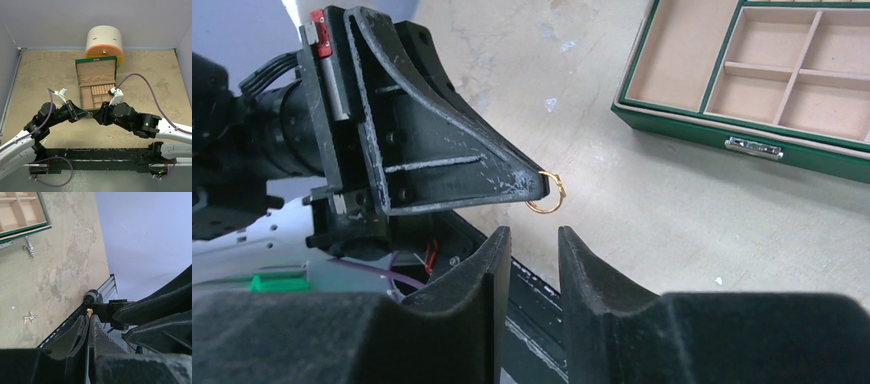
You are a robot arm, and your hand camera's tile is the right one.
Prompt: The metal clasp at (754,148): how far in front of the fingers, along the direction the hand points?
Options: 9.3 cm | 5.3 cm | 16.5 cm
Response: 9.3 cm

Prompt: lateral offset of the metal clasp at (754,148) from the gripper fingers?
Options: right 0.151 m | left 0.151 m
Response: right 0.151 m

